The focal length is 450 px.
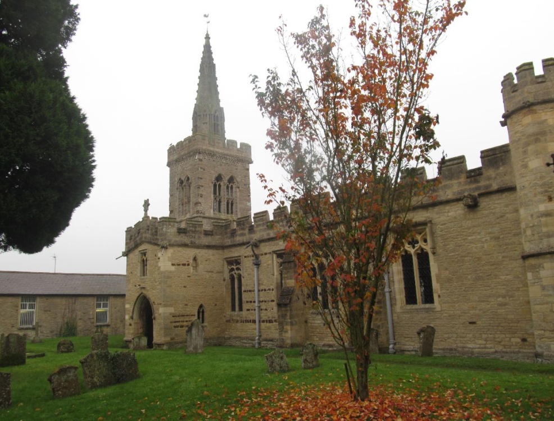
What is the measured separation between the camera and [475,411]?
6.86m

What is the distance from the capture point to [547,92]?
1132 cm

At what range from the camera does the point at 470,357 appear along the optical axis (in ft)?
39.9

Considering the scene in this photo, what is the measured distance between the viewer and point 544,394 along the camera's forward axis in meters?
7.53

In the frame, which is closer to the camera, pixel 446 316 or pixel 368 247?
pixel 368 247

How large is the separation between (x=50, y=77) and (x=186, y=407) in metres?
9.69

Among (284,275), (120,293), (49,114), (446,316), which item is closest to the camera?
(49,114)

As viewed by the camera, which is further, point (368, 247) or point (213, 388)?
point (213, 388)

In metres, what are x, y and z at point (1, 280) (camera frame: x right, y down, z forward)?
(-18.77, 4.81, 30.52)

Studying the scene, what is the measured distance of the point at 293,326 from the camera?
16.5 m

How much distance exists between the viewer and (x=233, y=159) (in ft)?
106

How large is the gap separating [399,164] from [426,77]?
132 cm

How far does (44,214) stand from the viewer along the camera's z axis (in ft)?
37.3

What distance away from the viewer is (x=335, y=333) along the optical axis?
15672 millimetres

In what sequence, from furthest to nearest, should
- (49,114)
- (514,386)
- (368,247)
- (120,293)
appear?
1. (120,293)
2. (49,114)
3. (514,386)
4. (368,247)

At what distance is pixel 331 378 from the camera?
31.4ft

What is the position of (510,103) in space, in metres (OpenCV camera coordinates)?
(6.24, -2.86, 11.95)

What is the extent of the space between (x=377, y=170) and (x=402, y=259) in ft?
27.7

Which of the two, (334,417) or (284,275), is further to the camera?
(284,275)

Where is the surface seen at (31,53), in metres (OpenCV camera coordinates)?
(-6.43, -4.12, 11.70)

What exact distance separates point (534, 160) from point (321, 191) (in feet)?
23.7

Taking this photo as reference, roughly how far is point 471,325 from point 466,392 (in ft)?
16.7

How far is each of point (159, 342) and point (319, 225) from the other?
14423 mm
